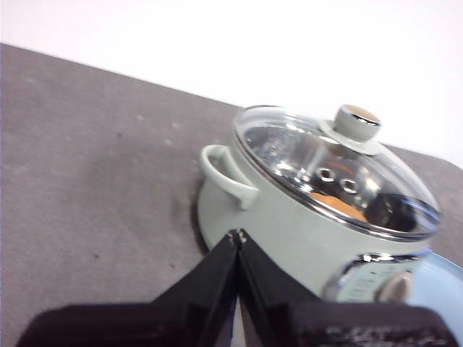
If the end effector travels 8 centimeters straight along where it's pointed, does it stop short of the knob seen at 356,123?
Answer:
yes
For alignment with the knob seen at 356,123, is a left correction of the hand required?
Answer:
no
